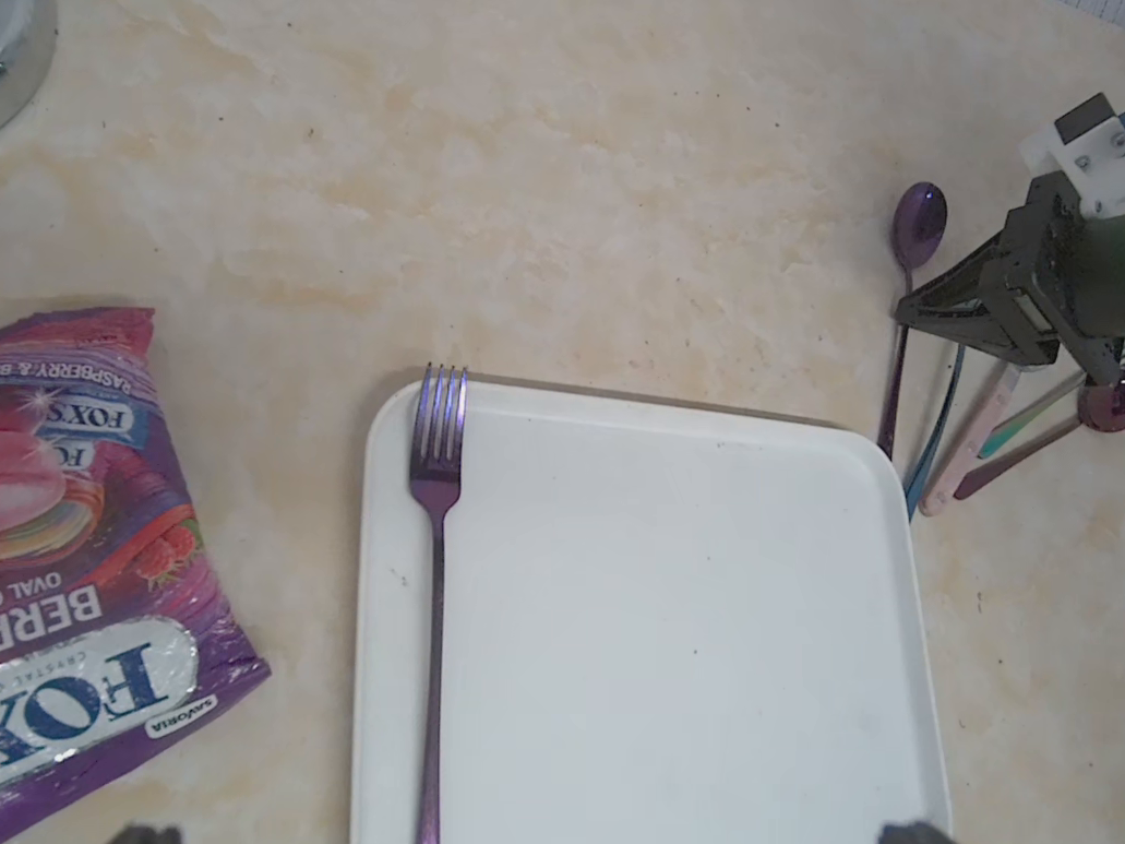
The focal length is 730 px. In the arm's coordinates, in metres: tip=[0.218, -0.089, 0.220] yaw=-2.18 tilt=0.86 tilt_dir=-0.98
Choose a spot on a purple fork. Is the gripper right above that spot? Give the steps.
Purple fork: at (439, 643)
Going straight down, the gripper lands at: (292, 736)
Gap right in the picture ≈ 0.055 m
Gap up in the picture ≈ 0.032 m
Picture right, in the arm's axes = (cos(yaw), sin(yaw)) = (cos(-2.18), sin(-2.18)) = (-0.572, -0.820)
Picture up, in the arm's axes = (-sin(yaw), cos(yaw)) = (0.820, -0.572)
Move = gap right × picture right + gap up × picture up = 0.055 × (-0.572, -0.820) + 0.032 × (0.820, -0.572) = (-0.005, -0.063) m
Target = tip + move = (0.218, -0.089) + (-0.005, -0.063) = (0.213, -0.152) m
Distance to move = √((-0.005)² + (-0.063)²) = 0.063 m
Lined up (within 0.02 m)? 0.063 ≥ 0.02, so no
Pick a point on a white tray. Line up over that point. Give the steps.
White tray: at (681, 642)
Going straight down, the gripper lands at: (292, 736)
Gap right in the picture ≈ 0.175 m
Gap up in the picture ≈ 0.034 m
Picture right, in the arm's axes = (cos(yaw), sin(yaw)) = (cos(-2.18), sin(-2.18)) = (-0.572, -0.820)
Picture up, in the arm's axes = (-sin(yaw), cos(yaw)) = (0.820, -0.572)
Move = gap right × picture right + gap up × picture up = 0.175 × (-0.572, -0.820) + 0.034 × (0.820, -0.572) = (-0.072, -0.163) m
Target = tip + move = (0.218, -0.089) + (-0.072, -0.163) = (0.146, -0.252) m
Distance to move = √((-0.072)² + (-0.163)²) = 0.178 m
Lined up before the move (within 0.02 m)? 0.178 ≥ 0.02, so no
